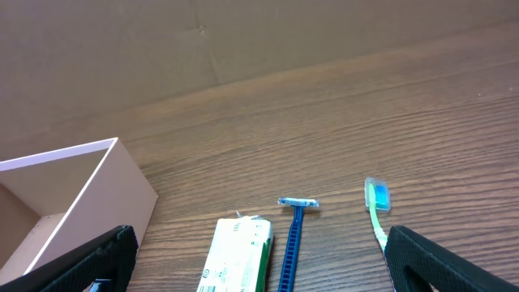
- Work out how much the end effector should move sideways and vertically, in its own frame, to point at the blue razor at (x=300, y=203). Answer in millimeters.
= right 46 / down 105
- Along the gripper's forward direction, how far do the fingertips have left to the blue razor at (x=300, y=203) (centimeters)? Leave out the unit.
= 16.0
